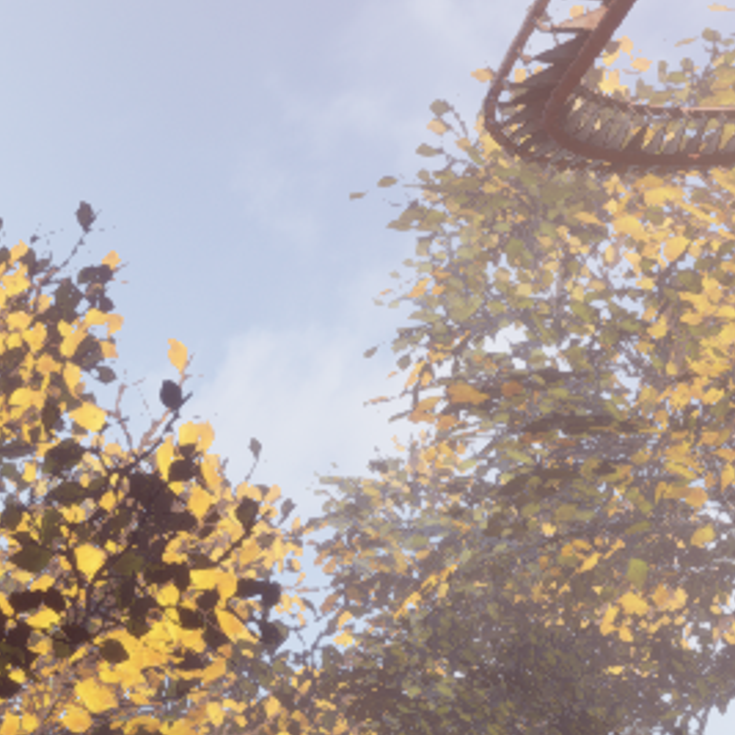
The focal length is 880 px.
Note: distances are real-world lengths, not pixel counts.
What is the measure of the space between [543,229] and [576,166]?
18030 millimetres

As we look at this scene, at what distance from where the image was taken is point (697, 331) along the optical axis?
33.3m

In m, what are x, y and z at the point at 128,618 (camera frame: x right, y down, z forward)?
(-6.38, 6.59, 22.77)

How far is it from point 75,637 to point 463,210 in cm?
3265

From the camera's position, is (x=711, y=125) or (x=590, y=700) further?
(x=711, y=125)

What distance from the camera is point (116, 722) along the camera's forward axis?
2326 centimetres

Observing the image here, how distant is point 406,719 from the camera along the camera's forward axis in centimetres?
4054

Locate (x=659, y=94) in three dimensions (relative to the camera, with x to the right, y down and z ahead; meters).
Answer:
(11.29, -10.80, 36.18)

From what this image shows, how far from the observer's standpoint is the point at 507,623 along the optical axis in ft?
163

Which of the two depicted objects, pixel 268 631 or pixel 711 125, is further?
pixel 711 125

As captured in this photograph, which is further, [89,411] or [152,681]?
[152,681]

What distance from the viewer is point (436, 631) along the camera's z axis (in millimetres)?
41911

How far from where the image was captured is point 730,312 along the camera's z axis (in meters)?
36.4

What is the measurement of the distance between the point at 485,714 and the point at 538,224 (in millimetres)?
22610

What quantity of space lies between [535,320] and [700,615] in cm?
2922

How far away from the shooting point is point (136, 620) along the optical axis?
21.0m

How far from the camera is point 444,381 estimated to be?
36.7 meters

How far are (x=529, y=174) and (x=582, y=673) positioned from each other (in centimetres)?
2295

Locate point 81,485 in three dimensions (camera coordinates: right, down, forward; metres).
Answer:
(-7.69, 3.15, 22.80)

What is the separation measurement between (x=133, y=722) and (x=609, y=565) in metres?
36.3

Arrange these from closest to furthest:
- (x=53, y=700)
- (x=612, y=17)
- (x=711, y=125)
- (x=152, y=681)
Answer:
1. (x=612, y=17)
2. (x=53, y=700)
3. (x=152, y=681)
4. (x=711, y=125)

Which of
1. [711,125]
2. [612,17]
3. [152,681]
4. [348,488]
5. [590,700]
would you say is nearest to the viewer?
[612,17]

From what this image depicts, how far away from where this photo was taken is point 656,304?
120 feet
